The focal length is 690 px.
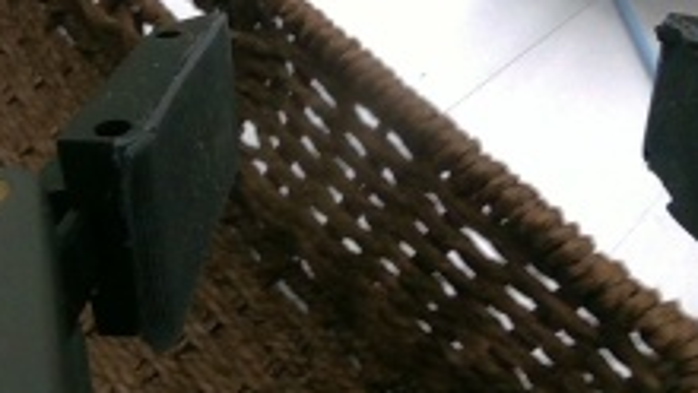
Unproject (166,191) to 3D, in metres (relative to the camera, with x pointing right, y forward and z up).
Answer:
(-0.022, 0.085, 0.001)

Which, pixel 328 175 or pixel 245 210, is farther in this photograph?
pixel 245 210

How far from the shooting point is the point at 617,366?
13.9 centimetres

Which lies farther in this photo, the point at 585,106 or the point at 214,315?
the point at 585,106

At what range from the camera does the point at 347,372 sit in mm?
233

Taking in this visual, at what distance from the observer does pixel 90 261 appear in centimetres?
8.3

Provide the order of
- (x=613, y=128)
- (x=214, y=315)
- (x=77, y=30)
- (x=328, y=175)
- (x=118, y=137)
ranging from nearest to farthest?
(x=118, y=137) → (x=328, y=175) → (x=214, y=315) → (x=77, y=30) → (x=613, y=128)

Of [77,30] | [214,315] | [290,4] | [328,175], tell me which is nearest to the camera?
[290,4]

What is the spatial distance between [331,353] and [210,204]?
142 mm

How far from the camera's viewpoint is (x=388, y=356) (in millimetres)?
221

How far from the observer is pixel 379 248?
0.19 metres

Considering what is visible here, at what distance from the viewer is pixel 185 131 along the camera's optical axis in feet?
0.30

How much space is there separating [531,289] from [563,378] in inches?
0.90

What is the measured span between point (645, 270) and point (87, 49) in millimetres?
243

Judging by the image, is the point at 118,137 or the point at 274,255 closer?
the point at 118,137

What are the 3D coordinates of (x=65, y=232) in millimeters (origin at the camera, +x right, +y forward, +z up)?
(-31, 78, -4)

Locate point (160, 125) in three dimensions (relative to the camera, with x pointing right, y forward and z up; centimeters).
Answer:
(-2.2, 8.2, 0.8)

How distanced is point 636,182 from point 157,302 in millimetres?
254

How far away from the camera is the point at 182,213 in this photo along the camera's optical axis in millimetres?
91

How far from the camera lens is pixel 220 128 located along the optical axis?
0.11 m

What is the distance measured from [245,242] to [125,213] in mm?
174

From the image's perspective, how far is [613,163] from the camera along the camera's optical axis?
29.7 cm
